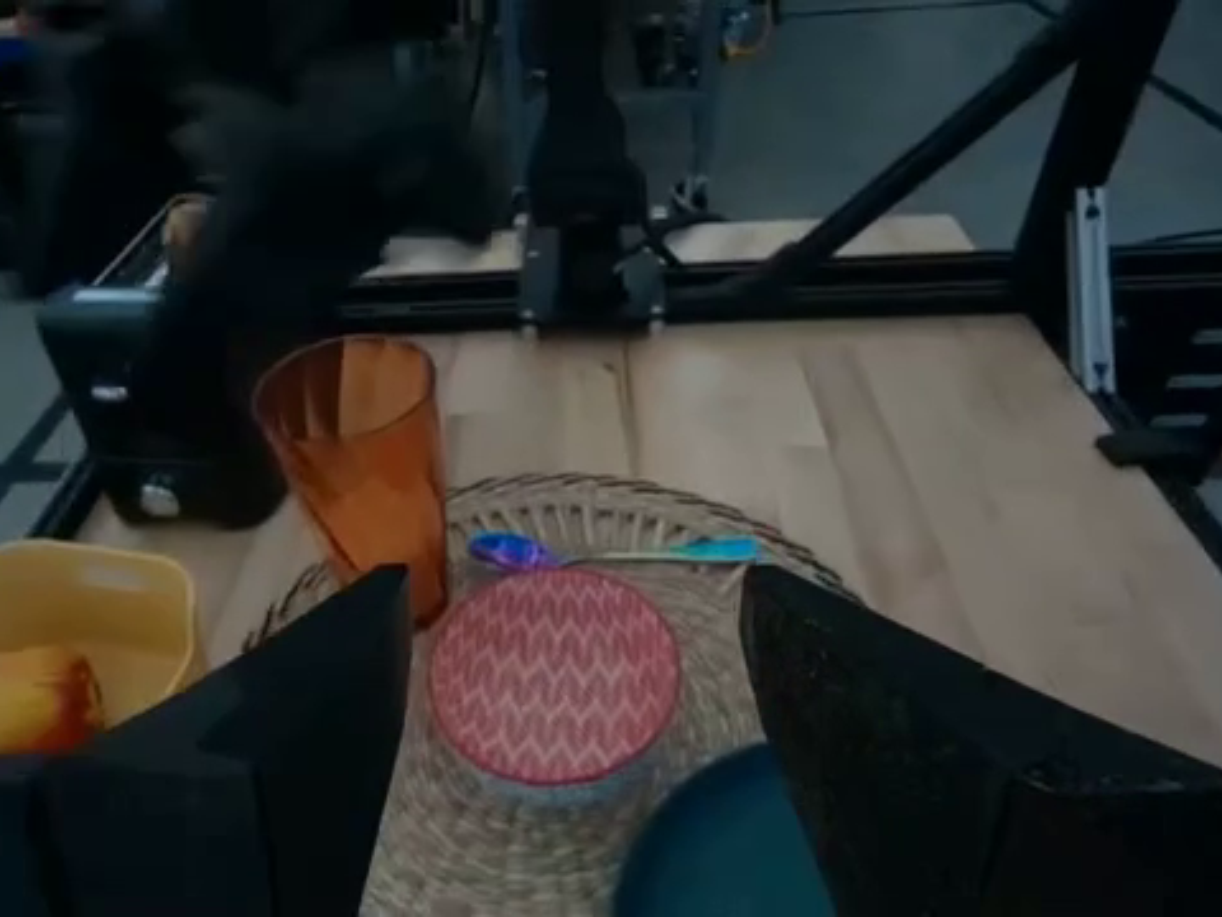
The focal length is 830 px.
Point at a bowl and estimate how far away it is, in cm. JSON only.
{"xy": [551, 676], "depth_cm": 38.8}
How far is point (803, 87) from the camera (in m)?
3.462
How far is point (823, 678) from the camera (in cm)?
8.4
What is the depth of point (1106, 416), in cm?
58.4
